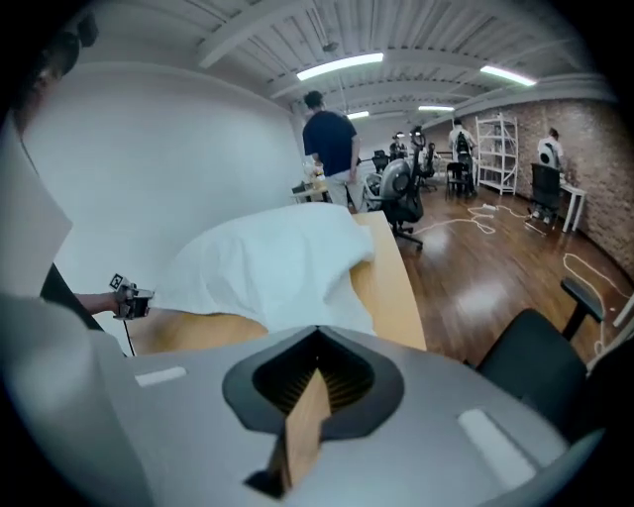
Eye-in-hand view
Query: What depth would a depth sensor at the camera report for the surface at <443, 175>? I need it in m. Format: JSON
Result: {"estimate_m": 3.93}
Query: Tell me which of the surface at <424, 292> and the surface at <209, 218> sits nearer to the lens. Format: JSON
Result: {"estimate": "surface at <424, 292>"}
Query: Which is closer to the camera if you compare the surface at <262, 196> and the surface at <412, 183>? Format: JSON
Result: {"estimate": "surface at <412, 183>"}
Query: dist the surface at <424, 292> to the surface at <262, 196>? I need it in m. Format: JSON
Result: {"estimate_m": 2.35}
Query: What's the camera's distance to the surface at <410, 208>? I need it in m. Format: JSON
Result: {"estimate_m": 1.19}
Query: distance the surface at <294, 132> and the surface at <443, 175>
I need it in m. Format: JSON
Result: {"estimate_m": 5.03}
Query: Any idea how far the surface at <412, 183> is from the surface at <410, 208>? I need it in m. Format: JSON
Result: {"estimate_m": 0.22}
